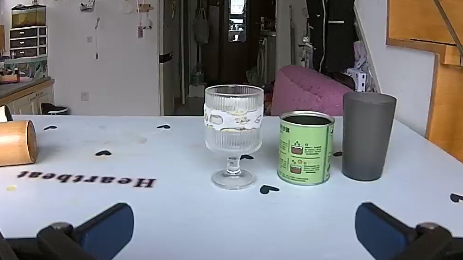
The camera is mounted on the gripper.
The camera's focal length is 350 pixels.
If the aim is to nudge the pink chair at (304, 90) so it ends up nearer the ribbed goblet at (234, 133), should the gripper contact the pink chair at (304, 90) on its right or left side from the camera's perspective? Right.
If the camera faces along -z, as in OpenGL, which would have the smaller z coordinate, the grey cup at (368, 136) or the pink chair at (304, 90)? The pink chair.
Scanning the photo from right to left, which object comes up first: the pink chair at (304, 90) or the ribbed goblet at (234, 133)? The pink chair.
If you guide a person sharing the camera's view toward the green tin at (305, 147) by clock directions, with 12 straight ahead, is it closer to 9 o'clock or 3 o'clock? 3 o'clock.
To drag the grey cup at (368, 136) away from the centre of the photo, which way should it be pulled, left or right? Right.
